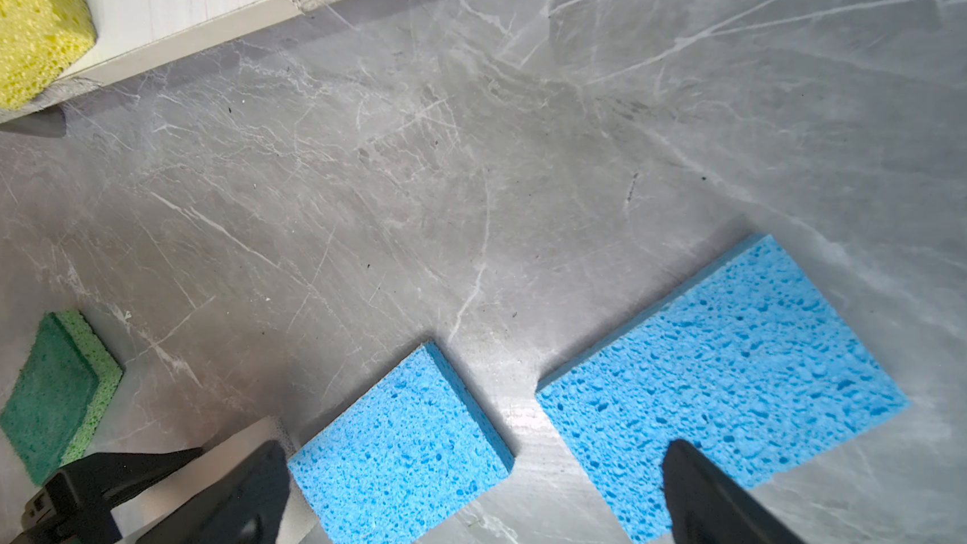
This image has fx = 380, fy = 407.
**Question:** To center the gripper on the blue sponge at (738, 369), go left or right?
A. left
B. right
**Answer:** B. right

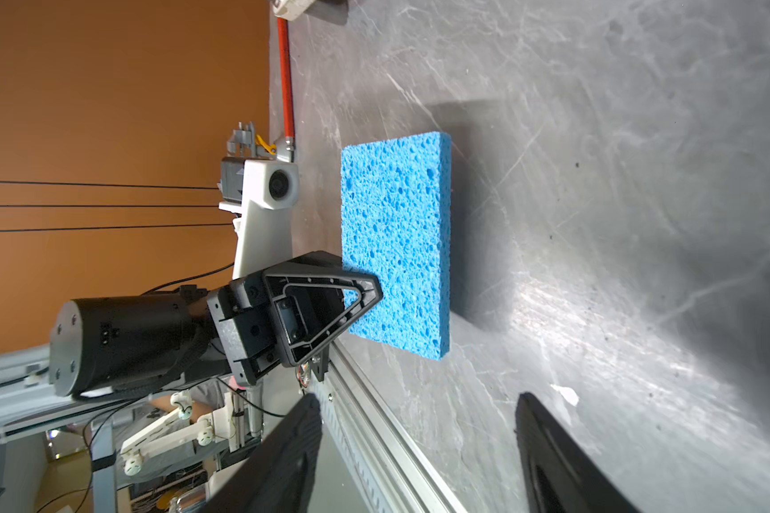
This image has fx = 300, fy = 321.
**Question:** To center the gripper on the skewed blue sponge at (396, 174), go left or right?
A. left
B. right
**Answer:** A. left

